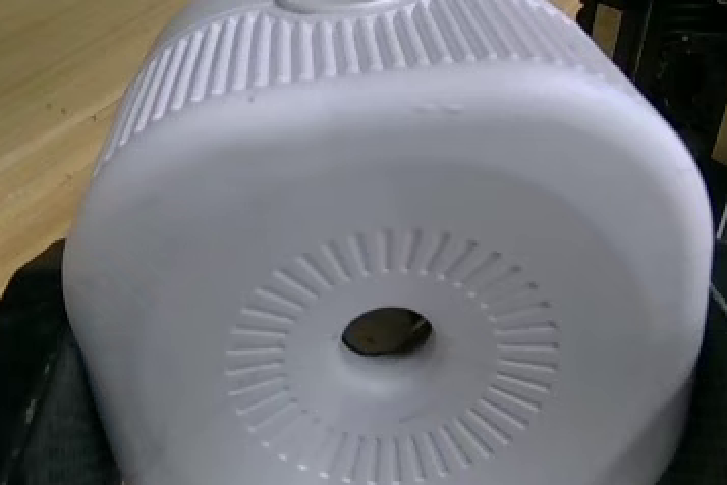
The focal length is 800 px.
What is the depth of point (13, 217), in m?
0.235
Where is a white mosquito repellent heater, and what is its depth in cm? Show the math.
Location: (389, 247)
Edge pixels: (84, 205), (700, 334)
Size in the image = √((700 - 84)² + (334 - 205)²) = 629 px
Actual size ≈ 5.4 cm
Distance from the camera = focal length · actual size / size in the image = 800 · 5.4 / 629 = 6.9 cm
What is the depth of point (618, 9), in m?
0.144
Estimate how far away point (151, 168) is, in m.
0.064
